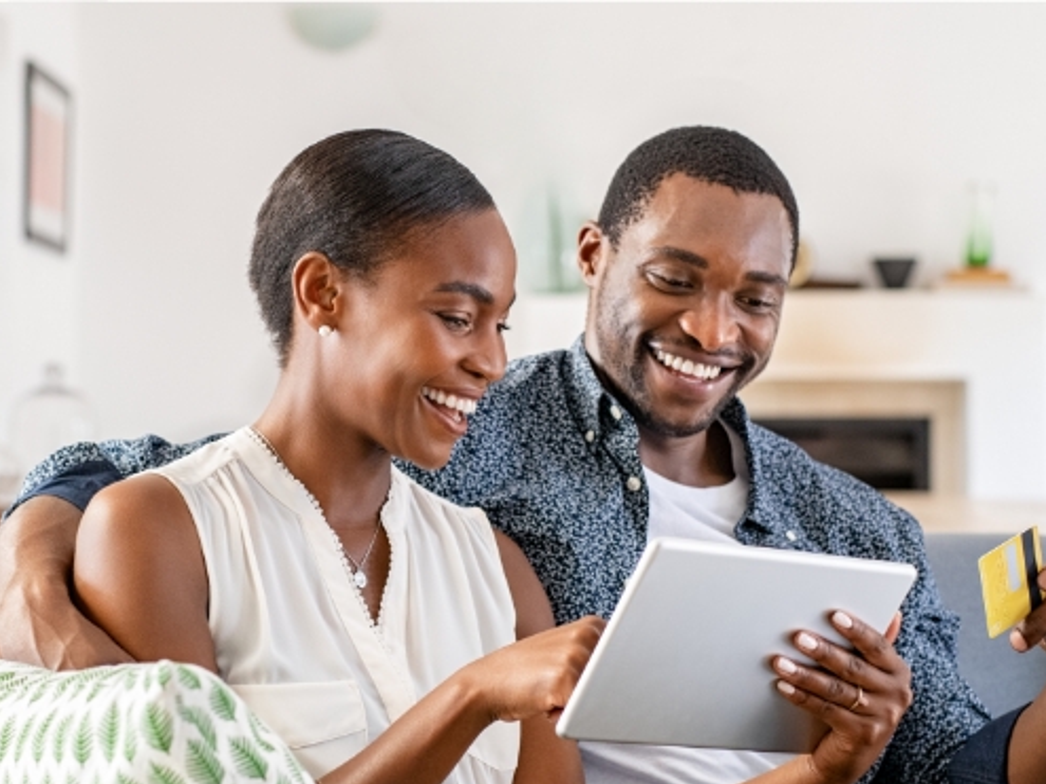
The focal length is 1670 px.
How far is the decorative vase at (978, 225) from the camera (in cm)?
625.4
